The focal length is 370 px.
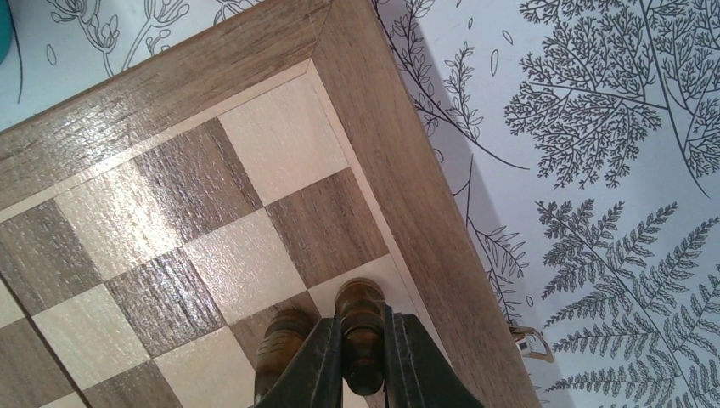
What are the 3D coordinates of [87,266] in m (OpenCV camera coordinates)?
(-0.089, 0.019, 0.117)

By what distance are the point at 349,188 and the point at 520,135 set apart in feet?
0.228

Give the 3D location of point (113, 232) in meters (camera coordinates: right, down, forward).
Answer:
(-0.079, 0.008, 0.116)

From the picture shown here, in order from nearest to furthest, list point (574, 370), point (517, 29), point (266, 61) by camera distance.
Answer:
point (266, 61) < point (517, 29) < point (574, 370)

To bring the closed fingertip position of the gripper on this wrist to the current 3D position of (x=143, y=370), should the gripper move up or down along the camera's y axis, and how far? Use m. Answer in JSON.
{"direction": "down", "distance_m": 0.022}

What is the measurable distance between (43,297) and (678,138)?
0.232 metres

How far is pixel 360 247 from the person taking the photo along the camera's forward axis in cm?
11.7

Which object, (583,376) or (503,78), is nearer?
(503,78)

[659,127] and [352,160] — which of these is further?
[659,127]

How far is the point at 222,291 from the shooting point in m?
0.120

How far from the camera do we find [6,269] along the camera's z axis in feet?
0.385

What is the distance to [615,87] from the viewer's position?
0.132 metres

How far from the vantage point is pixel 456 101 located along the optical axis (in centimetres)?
13.3

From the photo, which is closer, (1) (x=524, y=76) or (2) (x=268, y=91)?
(2) (x=268, y=91)

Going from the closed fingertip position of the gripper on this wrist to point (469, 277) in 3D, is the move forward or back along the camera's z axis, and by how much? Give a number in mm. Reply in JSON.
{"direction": "forward", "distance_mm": 24}

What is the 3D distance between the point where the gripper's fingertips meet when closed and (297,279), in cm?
3.5

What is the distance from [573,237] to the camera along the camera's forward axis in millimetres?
143

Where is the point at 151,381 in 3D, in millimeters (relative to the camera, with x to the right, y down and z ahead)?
(-73, 60, 125)

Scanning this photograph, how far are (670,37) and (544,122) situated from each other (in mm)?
52

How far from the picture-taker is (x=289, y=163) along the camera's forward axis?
11.2 centimetres

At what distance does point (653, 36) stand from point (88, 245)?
0.206 m

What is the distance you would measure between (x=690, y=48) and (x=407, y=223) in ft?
0.399

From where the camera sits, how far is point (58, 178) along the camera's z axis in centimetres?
11.2

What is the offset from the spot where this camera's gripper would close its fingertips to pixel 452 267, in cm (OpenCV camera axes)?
(2.8, -1.4, 2.3)

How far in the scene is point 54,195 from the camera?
113 mm

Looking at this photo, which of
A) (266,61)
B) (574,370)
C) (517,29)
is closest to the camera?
(266,61)

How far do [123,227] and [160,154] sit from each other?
0.027 metres
